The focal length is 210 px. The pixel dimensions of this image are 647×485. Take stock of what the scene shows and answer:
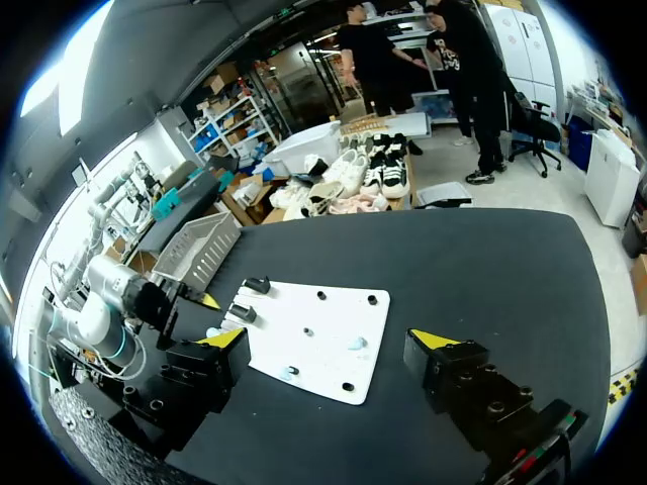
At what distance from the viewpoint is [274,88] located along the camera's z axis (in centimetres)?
266.8

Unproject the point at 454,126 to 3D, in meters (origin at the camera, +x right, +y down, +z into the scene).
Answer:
(1.739, -1.750, 2.172)

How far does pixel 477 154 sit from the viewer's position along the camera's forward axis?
162.3 cm

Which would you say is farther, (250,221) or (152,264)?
(152,264)

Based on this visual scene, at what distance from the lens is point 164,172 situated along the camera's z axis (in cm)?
327.1

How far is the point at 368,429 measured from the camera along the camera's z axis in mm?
179

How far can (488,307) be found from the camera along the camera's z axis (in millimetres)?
212

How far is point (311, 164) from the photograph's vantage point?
39.94 inches

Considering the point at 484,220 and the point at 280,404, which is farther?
the point at 484,220

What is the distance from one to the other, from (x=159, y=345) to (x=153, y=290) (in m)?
0.098

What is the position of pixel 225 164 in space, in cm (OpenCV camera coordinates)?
(-197.3, -173.5, 353.2)

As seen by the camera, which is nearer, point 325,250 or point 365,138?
point 325,250

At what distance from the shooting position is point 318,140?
3.492 feet

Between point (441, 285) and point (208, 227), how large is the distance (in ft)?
2.314

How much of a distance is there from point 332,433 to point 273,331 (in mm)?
181

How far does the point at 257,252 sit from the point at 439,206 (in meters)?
1.070

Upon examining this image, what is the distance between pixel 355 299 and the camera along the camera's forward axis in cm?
29.9

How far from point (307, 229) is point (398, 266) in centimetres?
23.2

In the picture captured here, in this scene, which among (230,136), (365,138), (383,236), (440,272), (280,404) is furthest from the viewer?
(230,136)

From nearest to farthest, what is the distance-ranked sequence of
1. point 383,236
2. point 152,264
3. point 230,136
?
1. point 383,236
2. point 152,264
3. point 230,136

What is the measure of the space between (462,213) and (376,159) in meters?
0.711

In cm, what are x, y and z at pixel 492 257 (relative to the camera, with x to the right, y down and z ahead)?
(24.8, 0.5, 25.1)

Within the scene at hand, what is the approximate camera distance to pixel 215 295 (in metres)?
0.453
